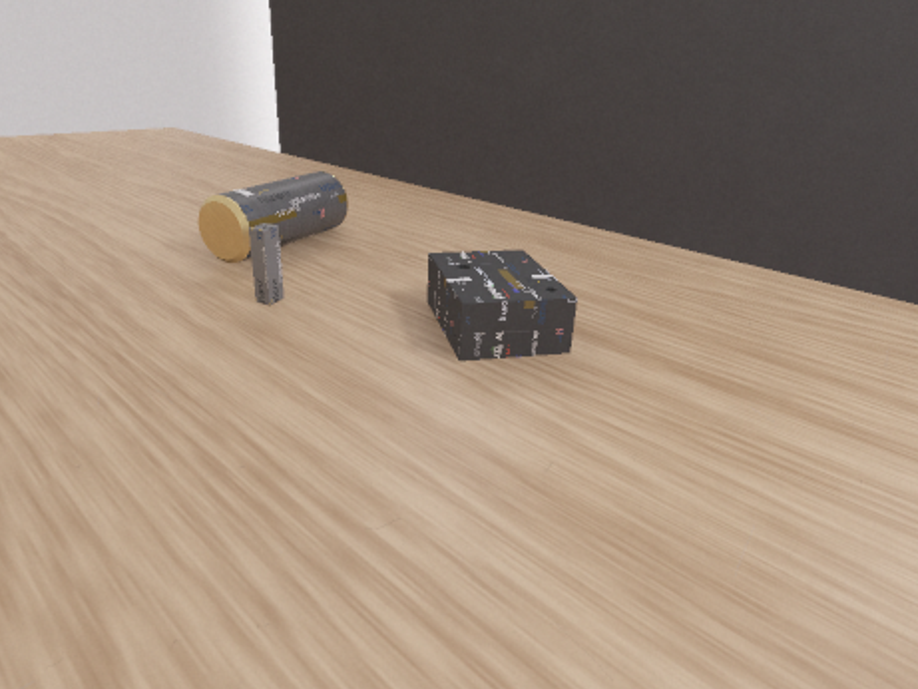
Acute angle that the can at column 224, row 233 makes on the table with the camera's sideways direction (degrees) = 64
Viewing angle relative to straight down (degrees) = 65
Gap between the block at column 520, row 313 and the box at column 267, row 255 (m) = 0.10
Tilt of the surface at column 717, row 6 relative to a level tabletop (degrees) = 90
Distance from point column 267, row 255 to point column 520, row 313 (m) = 0.17
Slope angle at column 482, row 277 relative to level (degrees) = 0
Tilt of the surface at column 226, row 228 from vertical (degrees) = 0
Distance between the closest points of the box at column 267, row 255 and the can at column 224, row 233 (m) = 0.06
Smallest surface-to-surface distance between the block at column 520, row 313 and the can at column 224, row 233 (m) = 0.15
